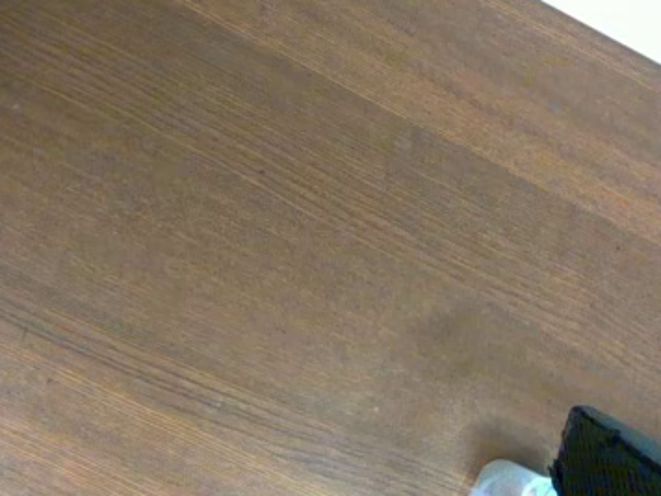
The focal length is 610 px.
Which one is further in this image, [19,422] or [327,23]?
[327,23]

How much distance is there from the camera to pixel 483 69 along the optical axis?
503mm

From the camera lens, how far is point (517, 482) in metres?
0.42

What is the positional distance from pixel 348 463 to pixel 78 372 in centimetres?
20.7

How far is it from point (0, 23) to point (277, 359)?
325mm

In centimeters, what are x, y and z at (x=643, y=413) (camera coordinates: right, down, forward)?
(24.8, 13.2, 50.7)

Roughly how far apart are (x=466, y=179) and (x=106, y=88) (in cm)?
28.9

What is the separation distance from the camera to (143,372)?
425 millimetres

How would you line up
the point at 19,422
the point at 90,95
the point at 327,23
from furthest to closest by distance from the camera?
the point at 327,23 → the point at 90,95 → the point at 19,422

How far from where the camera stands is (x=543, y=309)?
1.627 ft

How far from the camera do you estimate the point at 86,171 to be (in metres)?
0.43

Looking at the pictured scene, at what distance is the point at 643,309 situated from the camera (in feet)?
1.69

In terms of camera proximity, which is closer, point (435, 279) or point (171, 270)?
point (171, 270)

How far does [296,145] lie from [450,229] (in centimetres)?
13.8

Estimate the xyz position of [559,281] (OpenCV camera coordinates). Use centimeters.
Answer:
(18.2, 2.6, 50.1)

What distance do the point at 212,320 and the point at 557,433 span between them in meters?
0.28

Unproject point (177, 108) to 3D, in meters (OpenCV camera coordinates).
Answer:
(-0.117, -0.106, 0.446)

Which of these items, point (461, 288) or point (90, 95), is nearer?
point (90, 95)

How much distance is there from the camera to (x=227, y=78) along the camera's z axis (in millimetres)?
457

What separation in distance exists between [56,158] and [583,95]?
428mm

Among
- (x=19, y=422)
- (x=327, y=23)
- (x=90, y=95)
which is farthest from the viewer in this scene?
(x=327, y=23)

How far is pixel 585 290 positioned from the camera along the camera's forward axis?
50.5cm

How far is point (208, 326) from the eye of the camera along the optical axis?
438mm
